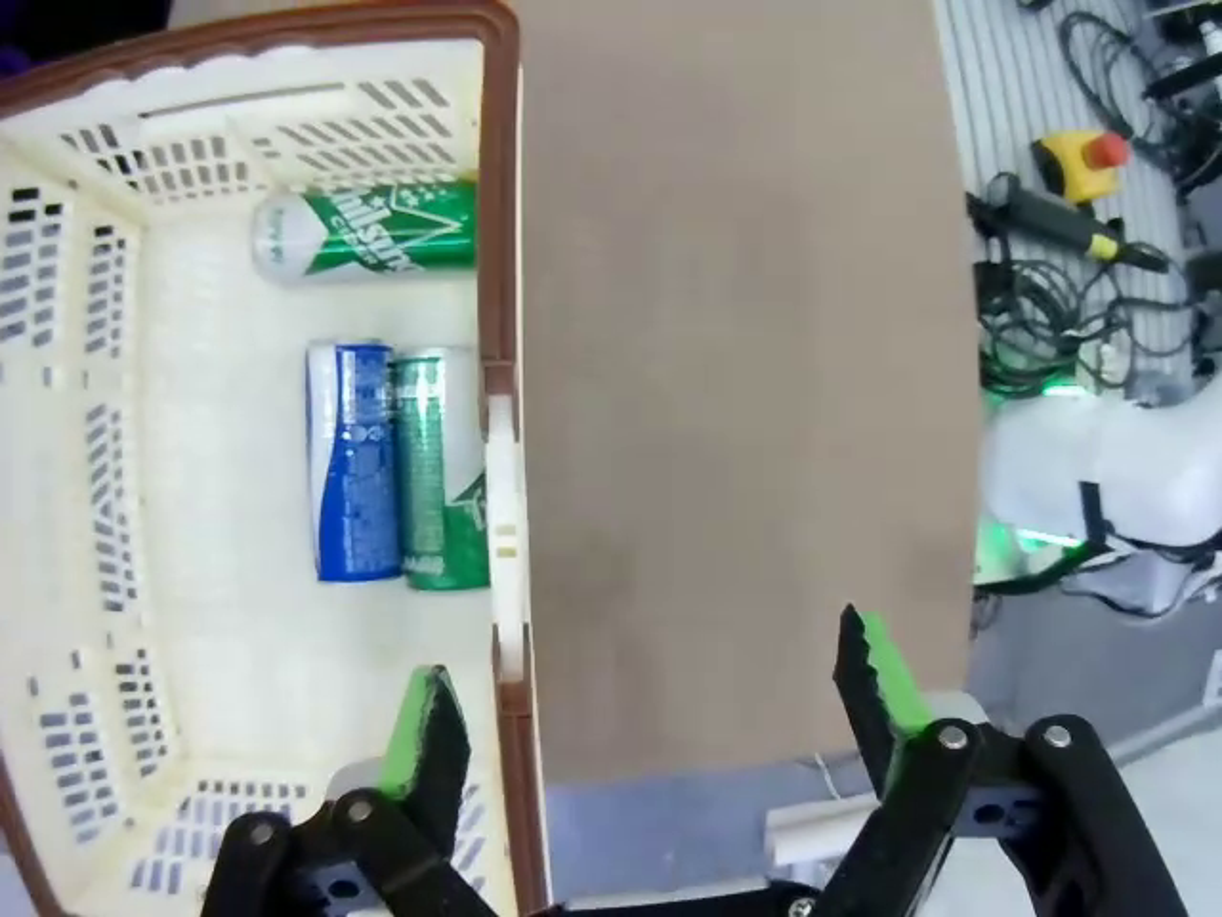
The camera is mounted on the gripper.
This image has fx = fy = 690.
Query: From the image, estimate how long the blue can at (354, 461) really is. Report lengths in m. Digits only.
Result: 0.126
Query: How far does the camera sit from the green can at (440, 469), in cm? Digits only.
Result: 36.3
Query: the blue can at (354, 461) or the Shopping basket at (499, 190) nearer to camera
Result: Shopping basket
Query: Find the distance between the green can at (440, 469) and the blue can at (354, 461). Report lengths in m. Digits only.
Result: 0.047
